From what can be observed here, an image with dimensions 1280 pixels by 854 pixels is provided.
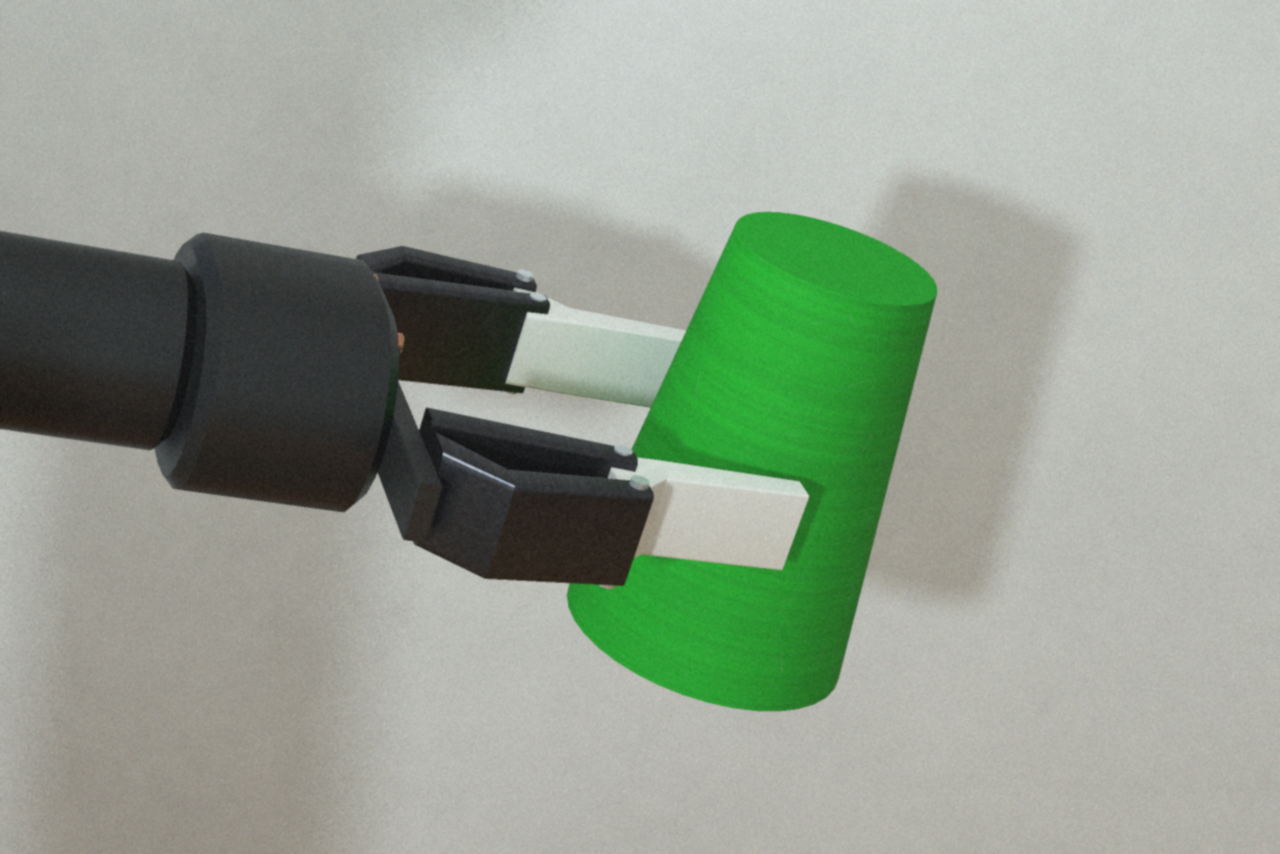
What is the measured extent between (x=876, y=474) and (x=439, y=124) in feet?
0.876

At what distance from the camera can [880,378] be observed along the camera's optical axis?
0.645m

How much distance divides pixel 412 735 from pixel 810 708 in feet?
0.481

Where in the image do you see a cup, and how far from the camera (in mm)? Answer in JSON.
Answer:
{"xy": [786, 407], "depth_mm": 642}

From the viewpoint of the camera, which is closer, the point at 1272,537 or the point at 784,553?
the point at 784,553

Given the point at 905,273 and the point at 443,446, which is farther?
the point at 905,273

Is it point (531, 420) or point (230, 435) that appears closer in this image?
point (230, 435)

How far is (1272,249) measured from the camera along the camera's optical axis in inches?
35.09

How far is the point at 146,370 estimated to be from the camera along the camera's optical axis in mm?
597

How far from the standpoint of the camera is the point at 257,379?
1.948ft

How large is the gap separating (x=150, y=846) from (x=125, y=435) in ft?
1.322

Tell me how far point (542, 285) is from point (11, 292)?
1.059ft

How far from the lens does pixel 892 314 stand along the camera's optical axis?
0.639 meters

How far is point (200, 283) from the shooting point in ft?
1.993

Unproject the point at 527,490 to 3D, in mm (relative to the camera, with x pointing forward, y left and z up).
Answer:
(586, 25, -14)

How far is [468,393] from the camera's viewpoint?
905 mm

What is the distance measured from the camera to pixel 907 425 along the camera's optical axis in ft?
2.998

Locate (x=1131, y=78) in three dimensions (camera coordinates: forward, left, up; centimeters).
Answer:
(86.6, -16.4, 11.6)
